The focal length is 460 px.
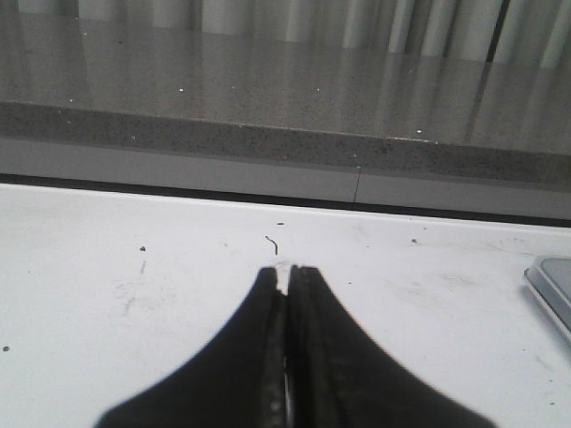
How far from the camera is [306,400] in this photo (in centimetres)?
8.0

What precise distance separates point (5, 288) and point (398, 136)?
405 millimetres

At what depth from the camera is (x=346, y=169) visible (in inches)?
20.79

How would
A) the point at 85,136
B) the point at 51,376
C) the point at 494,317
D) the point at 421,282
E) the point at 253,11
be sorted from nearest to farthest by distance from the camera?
the point at 51,376 → the point at 494,317 → the point at 421,282 → the point at 85,136 → the point at 253,11

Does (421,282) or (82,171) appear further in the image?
(82,171)

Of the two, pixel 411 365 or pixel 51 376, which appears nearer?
pixel 51 376

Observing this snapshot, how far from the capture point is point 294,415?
91 millimetres

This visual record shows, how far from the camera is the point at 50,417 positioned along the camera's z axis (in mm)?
281

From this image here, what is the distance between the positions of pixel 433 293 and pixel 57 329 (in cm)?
31.1

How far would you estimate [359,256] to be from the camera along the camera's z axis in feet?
1.52

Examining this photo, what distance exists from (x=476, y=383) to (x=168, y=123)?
382mm

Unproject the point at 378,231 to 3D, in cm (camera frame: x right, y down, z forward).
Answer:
(10.3, 2.0, 51.1)

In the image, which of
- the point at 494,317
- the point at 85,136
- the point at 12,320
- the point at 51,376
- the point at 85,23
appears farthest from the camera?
the point at 85,23

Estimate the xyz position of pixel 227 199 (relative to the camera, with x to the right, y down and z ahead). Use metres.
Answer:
(-0.070, -0.017, 0.552)

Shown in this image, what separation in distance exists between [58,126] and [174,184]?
136mm

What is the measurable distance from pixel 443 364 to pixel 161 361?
8.04 inches

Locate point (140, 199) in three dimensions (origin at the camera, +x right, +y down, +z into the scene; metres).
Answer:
(-0.164, -0.016, 0.523)

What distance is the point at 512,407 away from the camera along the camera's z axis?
319 millimetres

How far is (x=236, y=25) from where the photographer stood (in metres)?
1.08

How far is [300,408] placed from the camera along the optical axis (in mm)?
85

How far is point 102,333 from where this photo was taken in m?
0.34

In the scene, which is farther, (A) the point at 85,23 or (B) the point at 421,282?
(A) the point at 85,23

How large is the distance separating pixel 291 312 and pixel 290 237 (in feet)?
1.22
